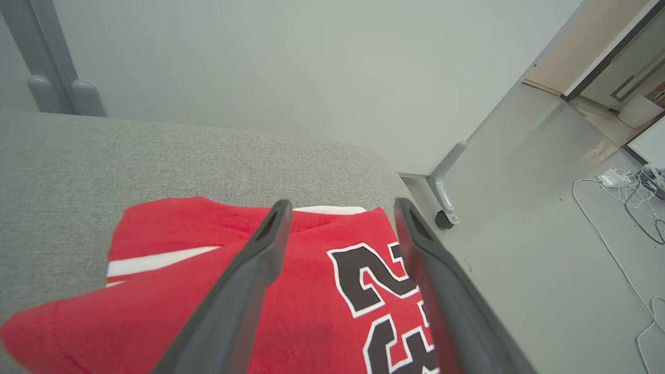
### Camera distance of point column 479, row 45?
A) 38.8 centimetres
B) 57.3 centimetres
B) 57.3 centimetres

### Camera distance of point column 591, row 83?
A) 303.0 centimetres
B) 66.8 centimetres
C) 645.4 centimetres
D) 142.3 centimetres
A) 303.0 centimetres

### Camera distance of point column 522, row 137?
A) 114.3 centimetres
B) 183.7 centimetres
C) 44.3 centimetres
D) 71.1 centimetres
B) 183.7 centimetres

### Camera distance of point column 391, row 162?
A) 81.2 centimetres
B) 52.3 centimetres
A) 81.2 centimetres

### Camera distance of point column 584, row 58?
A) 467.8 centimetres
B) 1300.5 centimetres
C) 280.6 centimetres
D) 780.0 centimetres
C) 280.6 centimetres

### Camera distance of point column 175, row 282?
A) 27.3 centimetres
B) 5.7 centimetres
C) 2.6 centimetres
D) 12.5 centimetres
D) 12.5 centimetres

